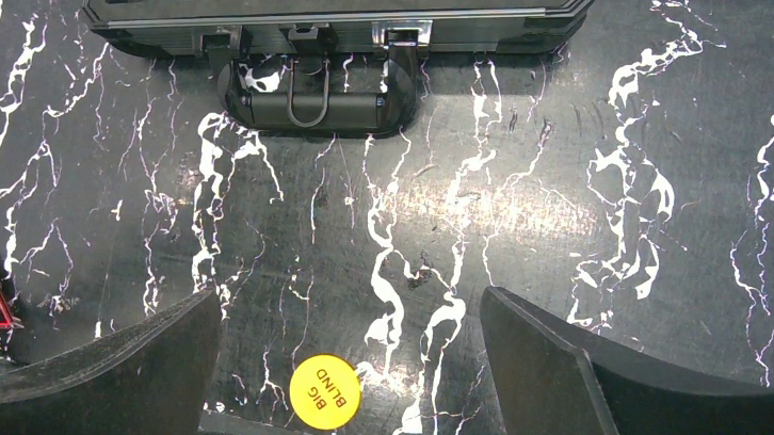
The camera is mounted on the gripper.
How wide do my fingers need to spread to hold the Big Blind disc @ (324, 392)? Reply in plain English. Somewhere near 50 millimetres.
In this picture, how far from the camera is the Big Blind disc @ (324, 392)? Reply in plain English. Roughly 310 millimetres from the viewpoint.
